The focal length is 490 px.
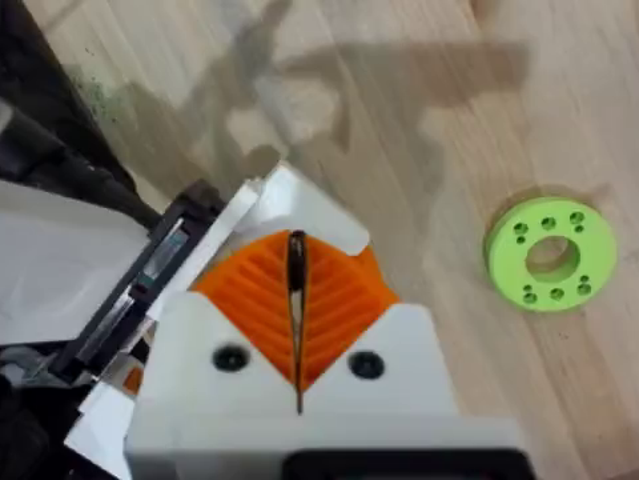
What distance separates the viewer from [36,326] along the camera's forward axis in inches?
6.97

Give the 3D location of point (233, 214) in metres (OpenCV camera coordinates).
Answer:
(-0.036, -0.011, 0.199)

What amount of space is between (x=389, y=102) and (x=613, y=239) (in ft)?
0.621

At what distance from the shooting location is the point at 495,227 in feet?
1.246

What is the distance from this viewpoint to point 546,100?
355mm

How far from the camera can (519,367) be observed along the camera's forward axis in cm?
42.6

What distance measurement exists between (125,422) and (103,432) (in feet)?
0.042

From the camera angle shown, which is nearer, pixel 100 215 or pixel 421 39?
pixel 100 215

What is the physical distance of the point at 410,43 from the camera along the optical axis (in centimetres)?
34.8

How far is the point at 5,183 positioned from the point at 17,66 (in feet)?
0.862

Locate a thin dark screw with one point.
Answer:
[297, 255]

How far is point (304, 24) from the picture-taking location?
0.348 meters

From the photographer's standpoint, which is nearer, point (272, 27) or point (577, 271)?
point (272, 27)

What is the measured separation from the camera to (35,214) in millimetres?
151

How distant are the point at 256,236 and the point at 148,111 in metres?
0.213

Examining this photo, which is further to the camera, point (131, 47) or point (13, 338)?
point (131, 47)

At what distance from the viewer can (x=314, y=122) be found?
369 mm

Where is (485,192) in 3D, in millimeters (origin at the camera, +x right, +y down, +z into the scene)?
(125, -36, 379)
